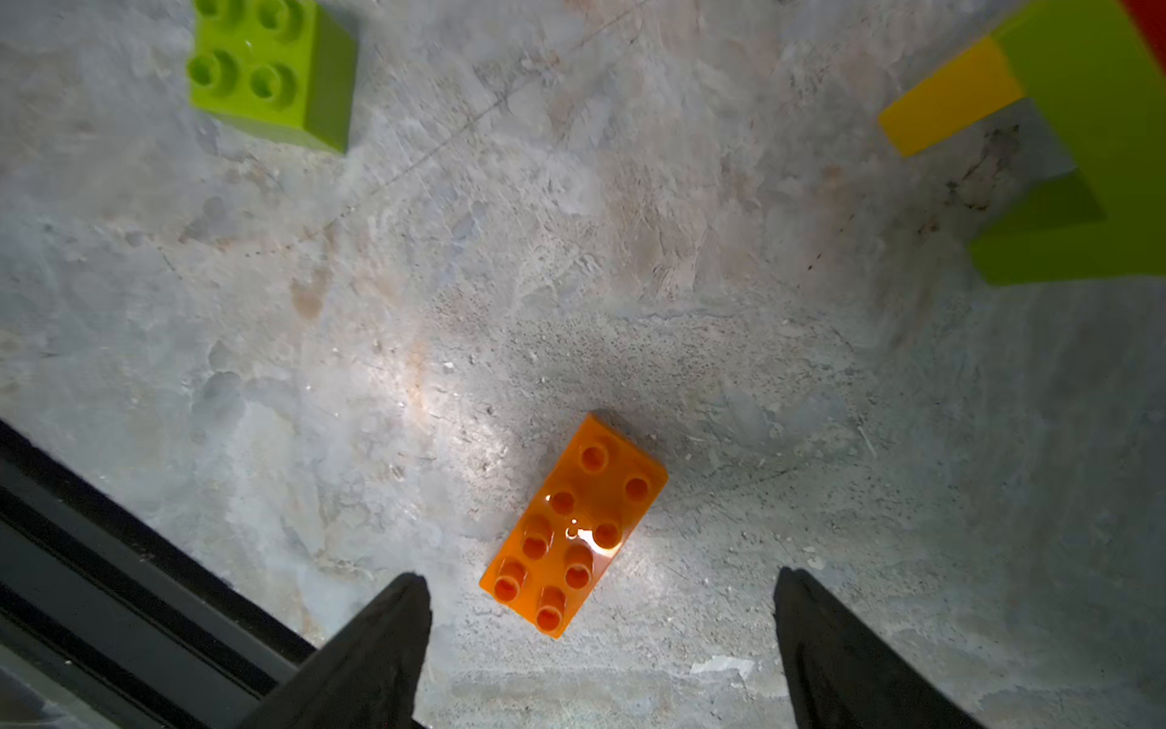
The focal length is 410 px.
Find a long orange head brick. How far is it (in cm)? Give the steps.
Pixel: (605, 482)
Endpoints: (515, 611), (630, 443)
Apparent size = sqrt((630 - 515)^2 + (611 - 443)^2) = 204 px
Actual size ≈ 6.4 cm
Depth = focal length * actual size / apparent size = 410 * 6.4 / 204 = 12.9 cm
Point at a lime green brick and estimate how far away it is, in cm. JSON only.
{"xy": [273, 62], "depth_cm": 11.0}
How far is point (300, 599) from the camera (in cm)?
14.3
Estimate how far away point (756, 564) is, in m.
0.14
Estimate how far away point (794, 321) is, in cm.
13.5
